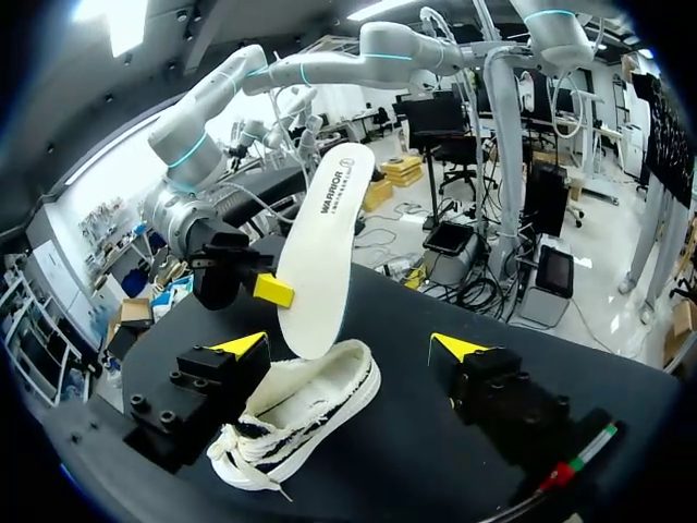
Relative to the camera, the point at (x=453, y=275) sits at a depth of 106 centimetres.
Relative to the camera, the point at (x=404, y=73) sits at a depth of 40 centimetres.
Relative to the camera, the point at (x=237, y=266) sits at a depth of 25 centimetres.
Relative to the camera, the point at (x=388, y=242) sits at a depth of 185 centimetres.
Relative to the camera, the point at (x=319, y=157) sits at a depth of 187 centimetres.
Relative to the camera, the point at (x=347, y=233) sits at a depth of 22 centimetres.
